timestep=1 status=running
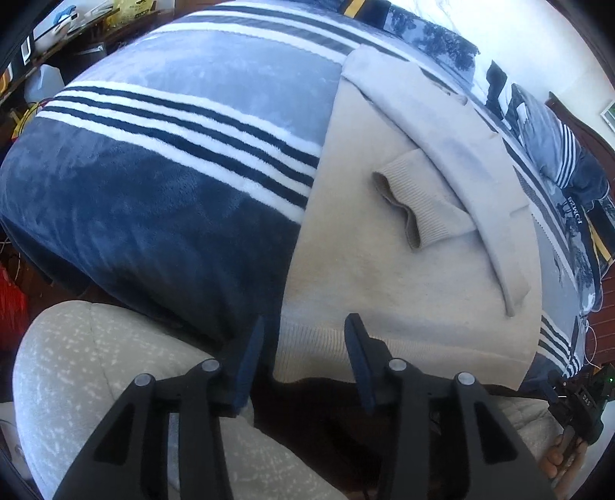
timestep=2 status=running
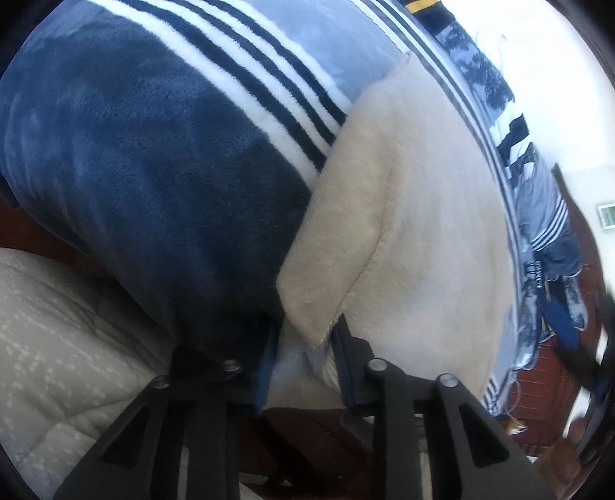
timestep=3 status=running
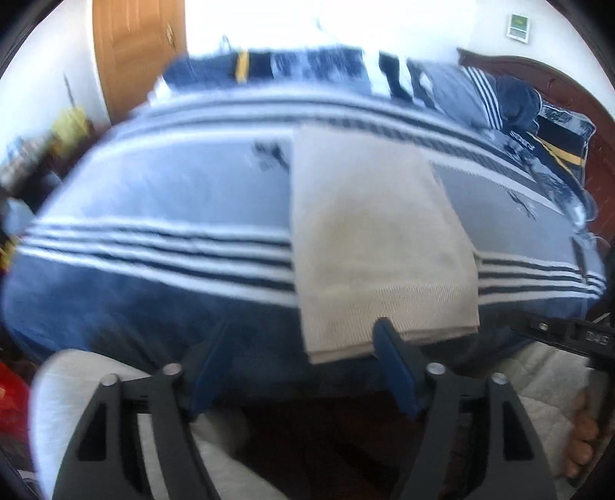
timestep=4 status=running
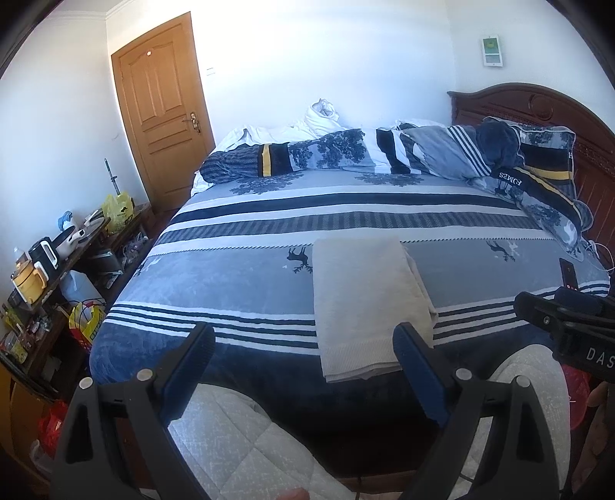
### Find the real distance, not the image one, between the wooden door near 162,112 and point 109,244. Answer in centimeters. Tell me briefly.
146.1 cm or so.

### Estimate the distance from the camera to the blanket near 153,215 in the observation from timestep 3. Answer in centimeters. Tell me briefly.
Approximately 28.2 cm.

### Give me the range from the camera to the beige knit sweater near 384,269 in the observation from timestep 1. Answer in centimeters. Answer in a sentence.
The beige knit sweater near 384,269 in the observation from timestep 1 sits about 16.1 cm away.

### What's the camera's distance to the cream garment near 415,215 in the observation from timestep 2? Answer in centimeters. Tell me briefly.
Estimated at 12.1 cm.

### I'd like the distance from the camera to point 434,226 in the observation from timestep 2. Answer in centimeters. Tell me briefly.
Maybe 13.3 cm.

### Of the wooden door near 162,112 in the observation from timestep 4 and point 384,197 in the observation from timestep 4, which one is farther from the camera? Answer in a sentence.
The wooden door near 162,112 in the observation from timestep 4 is farther.

